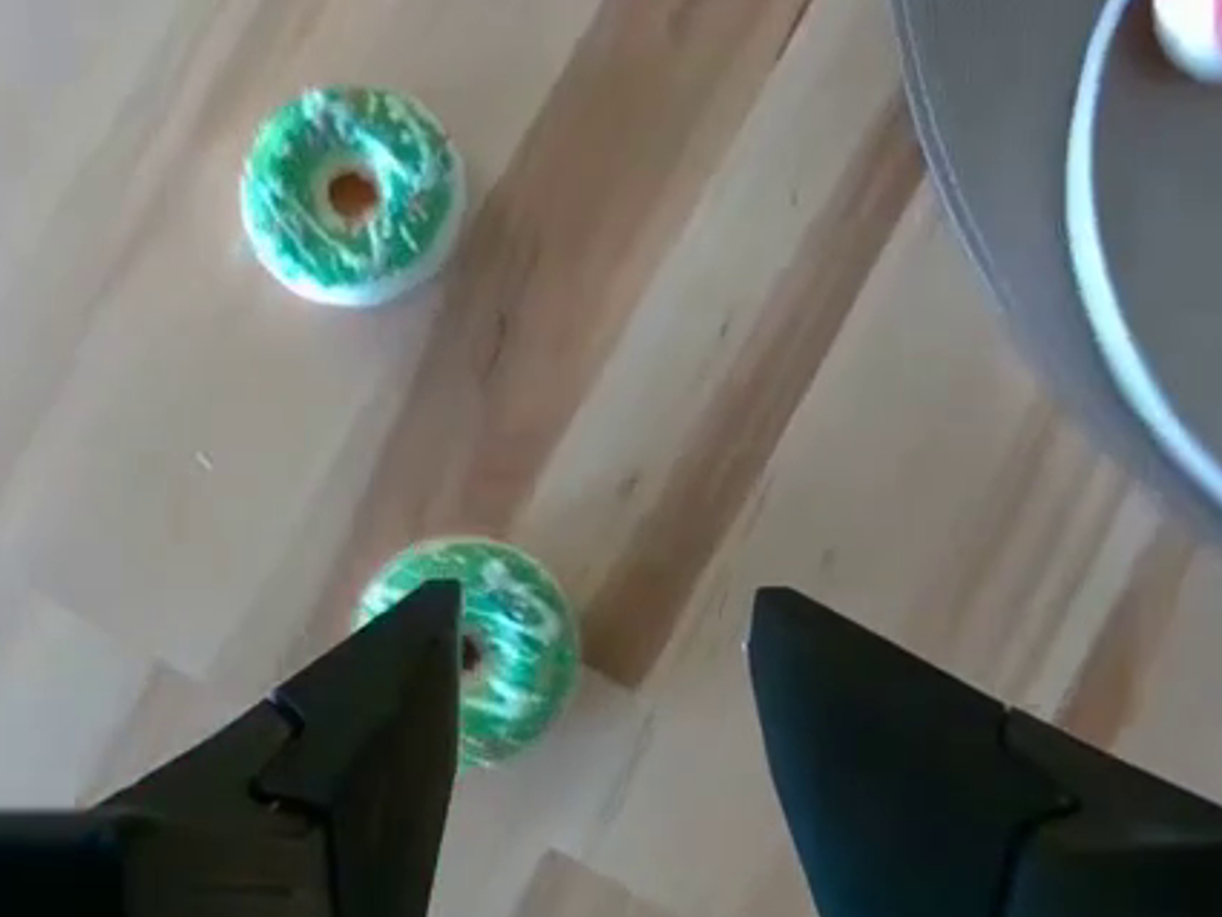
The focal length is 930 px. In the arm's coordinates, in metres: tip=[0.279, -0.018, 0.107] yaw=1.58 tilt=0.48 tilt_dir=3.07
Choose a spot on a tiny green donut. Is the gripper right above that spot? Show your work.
Tiny green donut: at (493, 642)
Spot straight below the gripper: (569, 617)
Gap right in the picture ≈ -0.018 m
Gap up in the picture ≈ -0.006 m
Picture right, in the arm's axes = (cos(yaw), sin(yaw)) = (cos(1.58), sin(1.58)) = (-0.009, 1.000)
Picture up, in the arm's axes = (-sin(yaw), cos(yaw)) = (-1.000, -0.009)
Move = gap right × picture right + gap up × picture up = -0.018 × (-0.009, 1.000) + (-0.006) × (-1.000, -0.009) = (0.006, -0.018) m
Target = tip + move = (0.279, -0.018) + (0.006, -0.018) = (0.285, -0.036) m
Distance to move = √(0.006² + (-0.018)²) = 0.019 m
Lined up (within 0.02 m)? 0.019 < 0.02, so yes
